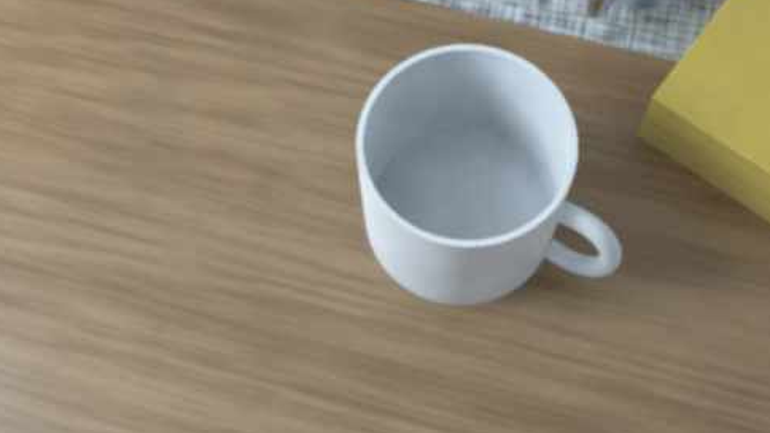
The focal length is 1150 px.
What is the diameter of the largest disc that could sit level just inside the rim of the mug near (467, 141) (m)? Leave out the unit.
0.094

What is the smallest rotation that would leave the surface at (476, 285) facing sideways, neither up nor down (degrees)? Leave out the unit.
0

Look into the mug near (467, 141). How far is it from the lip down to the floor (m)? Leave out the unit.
0.086

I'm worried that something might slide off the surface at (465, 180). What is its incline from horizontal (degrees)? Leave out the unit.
0

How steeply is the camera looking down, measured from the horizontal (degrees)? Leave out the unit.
69

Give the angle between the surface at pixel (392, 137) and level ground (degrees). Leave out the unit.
90

